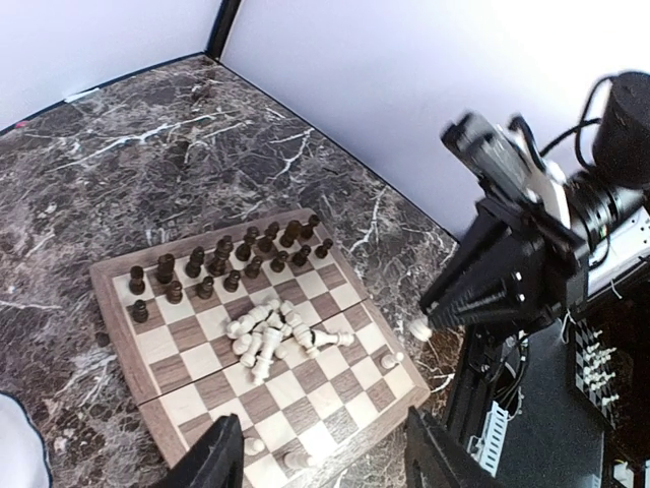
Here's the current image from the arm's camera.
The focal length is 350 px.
What is the Euclidean distance between the spot at pixel 59,49 and the spot at pixel 350,334 in m? 0.566 m.
Can you tell if the spot at pixel 298,238 is closer to the camera than the spot at pixel 559,388? Write 1 for yes and 0 for no. 1
Does the camera see the spot at pixel 228,47 from a shorter distance than the spot at pixel 469,425? Write 1 for yes and 0 for no. 0
Along the viewing direction, how far away is the spot at pixel 350,334 in m? 0.361 m.
